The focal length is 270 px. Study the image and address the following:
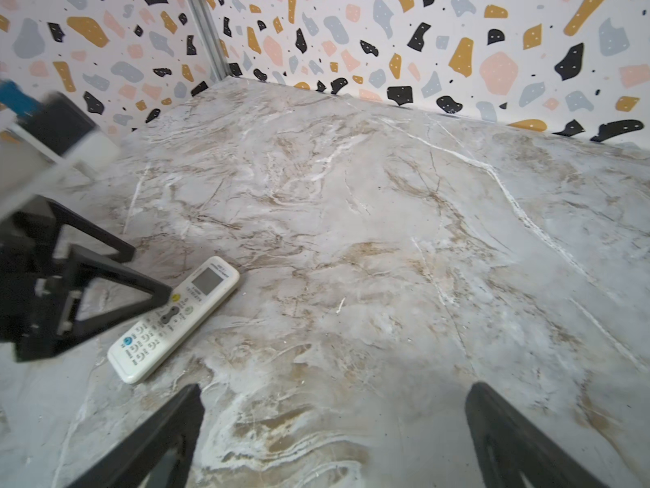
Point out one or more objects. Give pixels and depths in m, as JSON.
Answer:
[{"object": "remote control", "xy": [176, 316], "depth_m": 0.283}]

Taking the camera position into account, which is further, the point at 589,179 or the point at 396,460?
the point at 589,179

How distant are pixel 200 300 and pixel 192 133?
1.358 feet

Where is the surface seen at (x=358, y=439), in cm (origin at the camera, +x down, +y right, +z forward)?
(14.2, 2.6, 21.3)

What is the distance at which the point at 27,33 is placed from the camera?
50.8 cm

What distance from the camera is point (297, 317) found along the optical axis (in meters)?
0.285

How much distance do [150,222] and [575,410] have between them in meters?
0.518

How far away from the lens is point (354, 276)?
0.305 meters

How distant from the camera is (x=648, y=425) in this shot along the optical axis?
0.625 ft

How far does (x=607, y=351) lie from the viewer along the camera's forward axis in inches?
8.76

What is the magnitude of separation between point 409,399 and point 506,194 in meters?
0.276

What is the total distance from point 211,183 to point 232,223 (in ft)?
0.365

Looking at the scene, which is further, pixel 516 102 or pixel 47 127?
pixel 516 102

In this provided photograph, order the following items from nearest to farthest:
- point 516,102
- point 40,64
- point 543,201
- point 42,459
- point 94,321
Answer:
point 94,321 → point 42,459 → point 543,201 → point 516,102 → point 40,64

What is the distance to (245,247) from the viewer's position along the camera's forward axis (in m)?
0.357

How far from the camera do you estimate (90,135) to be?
195 millimetres

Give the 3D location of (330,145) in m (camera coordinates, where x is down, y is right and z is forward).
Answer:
(-0.161, 0.011, 0.477)

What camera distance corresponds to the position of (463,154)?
0.411 m
